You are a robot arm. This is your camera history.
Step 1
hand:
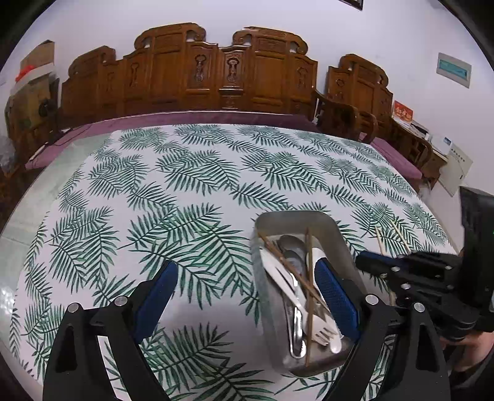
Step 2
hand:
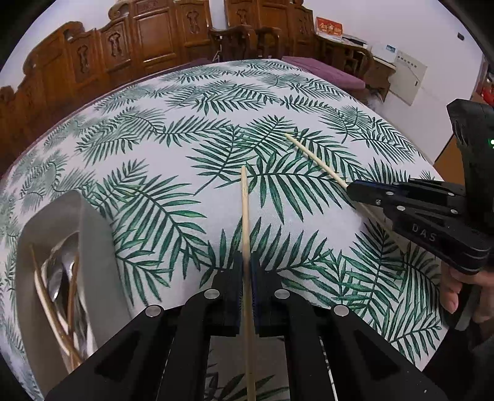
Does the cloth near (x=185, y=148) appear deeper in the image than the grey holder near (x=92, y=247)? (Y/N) Y
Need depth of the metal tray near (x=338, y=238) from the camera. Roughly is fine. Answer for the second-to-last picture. Approximately 24 cm
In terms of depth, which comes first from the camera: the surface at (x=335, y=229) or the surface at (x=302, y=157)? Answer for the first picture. The surface at (x=335, y=229)
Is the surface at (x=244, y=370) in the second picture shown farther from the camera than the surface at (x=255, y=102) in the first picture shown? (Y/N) N
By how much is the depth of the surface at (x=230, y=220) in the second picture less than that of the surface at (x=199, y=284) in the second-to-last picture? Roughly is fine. 6 cm
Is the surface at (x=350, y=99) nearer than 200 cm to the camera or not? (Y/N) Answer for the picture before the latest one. Y
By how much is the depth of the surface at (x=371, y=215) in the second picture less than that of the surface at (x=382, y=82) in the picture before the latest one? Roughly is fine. 86 cm
